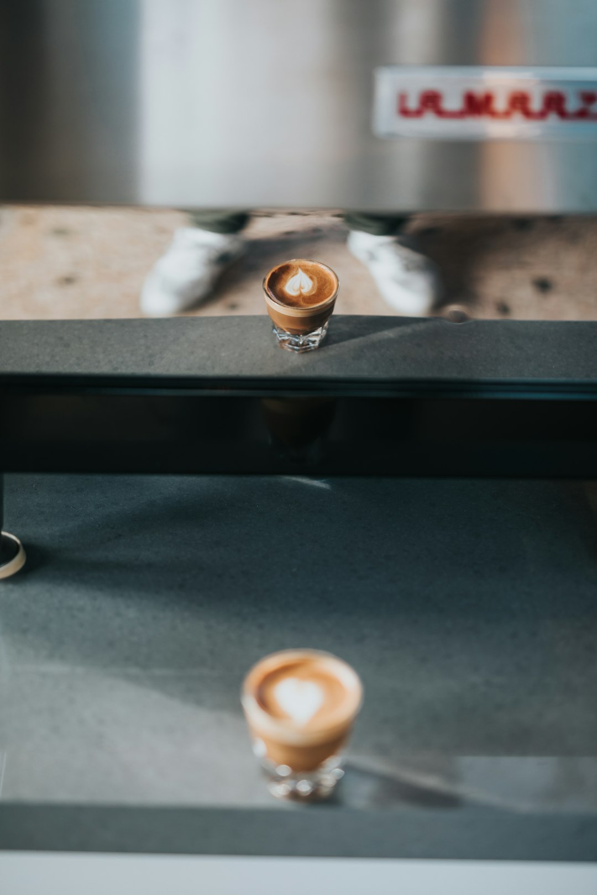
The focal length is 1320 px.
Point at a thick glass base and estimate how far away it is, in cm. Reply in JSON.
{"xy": [303, 779], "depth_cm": 79.5}
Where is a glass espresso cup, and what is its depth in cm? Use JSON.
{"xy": [300, 720], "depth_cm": 77.5}
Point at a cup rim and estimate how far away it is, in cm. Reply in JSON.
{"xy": [287, 724], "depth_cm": 76.8}
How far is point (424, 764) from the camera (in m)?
0.813
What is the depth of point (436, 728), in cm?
83.0
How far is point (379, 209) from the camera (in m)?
0.633
